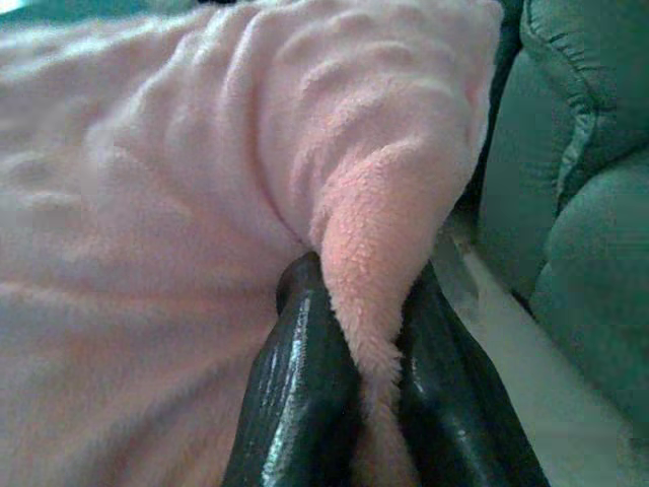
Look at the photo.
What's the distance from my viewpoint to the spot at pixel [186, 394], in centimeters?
Approx. 8.3 cm

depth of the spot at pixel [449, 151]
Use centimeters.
Approx. 7.7 cm

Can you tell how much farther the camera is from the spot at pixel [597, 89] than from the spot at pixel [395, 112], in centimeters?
Approx. 41.0 cm

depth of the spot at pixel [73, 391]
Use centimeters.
Approx. 8.0 cm

